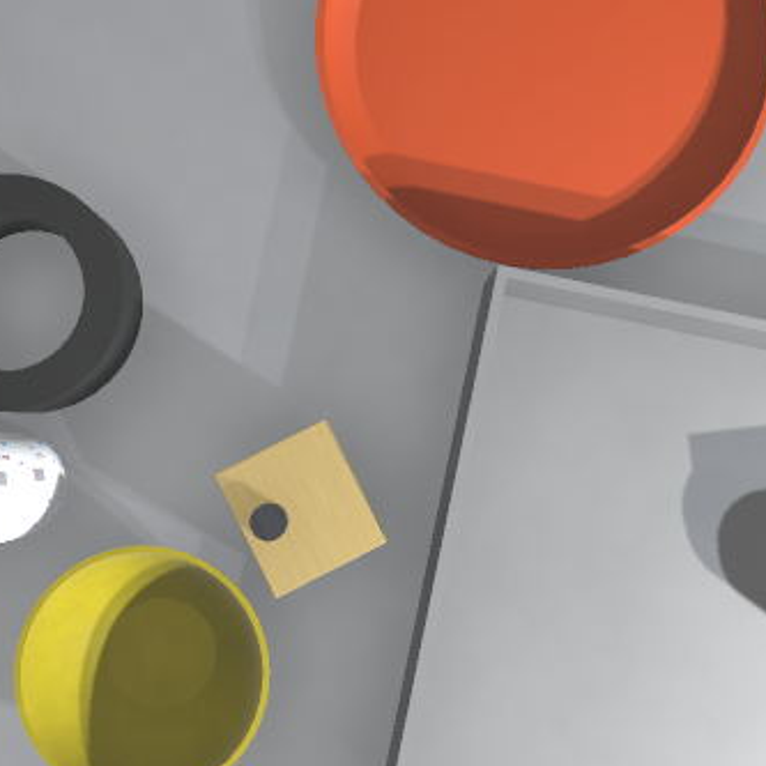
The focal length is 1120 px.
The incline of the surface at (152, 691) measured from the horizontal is 0 degrees.
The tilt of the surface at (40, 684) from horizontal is 69 degrees.
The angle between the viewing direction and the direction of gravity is 3 degrees.
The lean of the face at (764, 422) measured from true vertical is 90 degrees.
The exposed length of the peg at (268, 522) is 1 cm.
